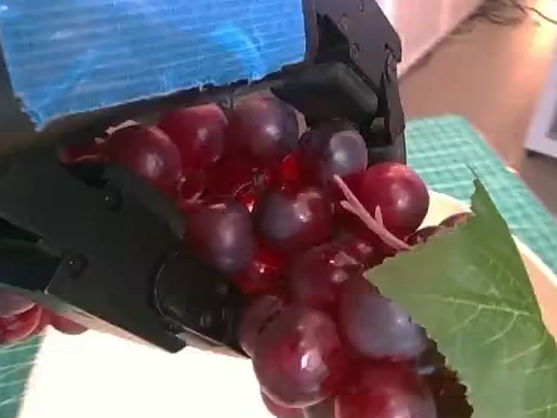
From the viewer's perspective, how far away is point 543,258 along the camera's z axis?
1.035 ft

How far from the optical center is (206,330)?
9.9 cm

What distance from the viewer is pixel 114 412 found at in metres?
0.235

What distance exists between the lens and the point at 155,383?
9.89 inches

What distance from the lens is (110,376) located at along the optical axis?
9.50 inches

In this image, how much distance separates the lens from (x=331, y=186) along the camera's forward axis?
4.82 inches
